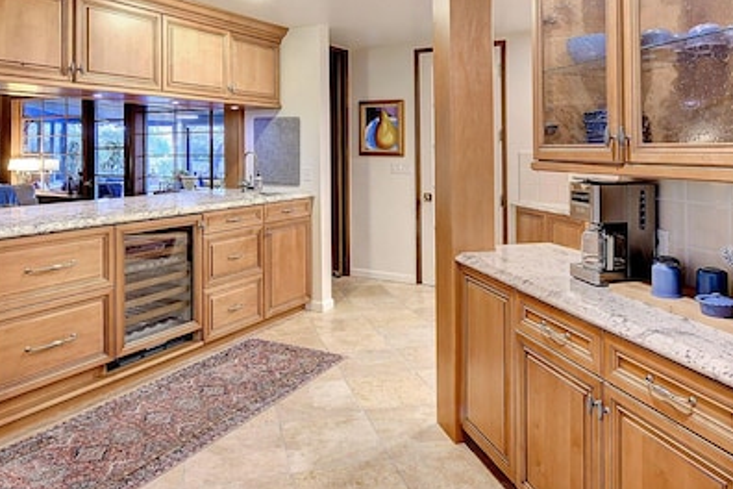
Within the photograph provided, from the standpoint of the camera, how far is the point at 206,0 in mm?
3881

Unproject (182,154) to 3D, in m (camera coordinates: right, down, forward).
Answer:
(-1.82, -0.88, 5.69)

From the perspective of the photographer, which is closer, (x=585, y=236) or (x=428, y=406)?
(x=585, y=236)

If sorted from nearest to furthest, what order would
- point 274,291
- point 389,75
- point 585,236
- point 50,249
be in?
point 585,236, point 50,249, point 274,291, point 389,75

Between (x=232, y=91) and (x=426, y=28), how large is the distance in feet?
5.87

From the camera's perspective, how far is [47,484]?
2.29 meters

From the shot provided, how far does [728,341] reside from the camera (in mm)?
1453

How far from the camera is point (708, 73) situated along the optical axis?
63.3 inches

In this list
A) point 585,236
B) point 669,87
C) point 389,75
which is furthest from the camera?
point 389,75

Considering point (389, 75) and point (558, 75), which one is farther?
point (389, 75)

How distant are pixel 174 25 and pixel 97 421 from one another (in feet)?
8.38

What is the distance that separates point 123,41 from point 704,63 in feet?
10.2

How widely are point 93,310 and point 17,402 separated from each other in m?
0.57

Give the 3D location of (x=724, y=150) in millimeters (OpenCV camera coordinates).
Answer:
(850, -226, 1496)

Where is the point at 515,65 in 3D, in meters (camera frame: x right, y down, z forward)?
(1.33, -1.62, 5.47)

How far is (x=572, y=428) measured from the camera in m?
1.82

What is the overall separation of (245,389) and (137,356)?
74 cm

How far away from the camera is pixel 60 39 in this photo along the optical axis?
123 inches

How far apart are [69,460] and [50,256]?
98 centimetres

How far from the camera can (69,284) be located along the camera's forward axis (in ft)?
9.68

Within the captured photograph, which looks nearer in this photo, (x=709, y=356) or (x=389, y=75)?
(x=709, y=356)

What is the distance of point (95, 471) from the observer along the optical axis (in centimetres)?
240

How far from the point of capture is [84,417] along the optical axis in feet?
9.55
